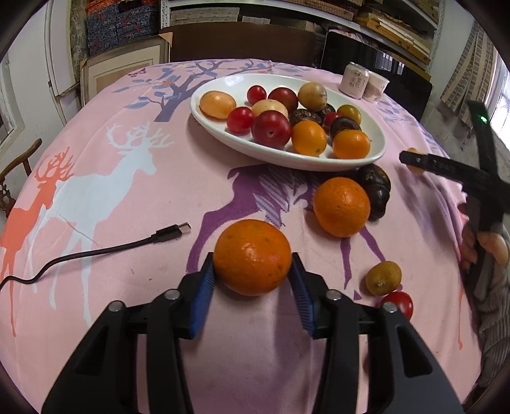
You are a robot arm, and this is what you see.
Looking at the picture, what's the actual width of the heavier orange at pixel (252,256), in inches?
1.7 inches

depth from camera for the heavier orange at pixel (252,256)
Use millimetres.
95 millimetres

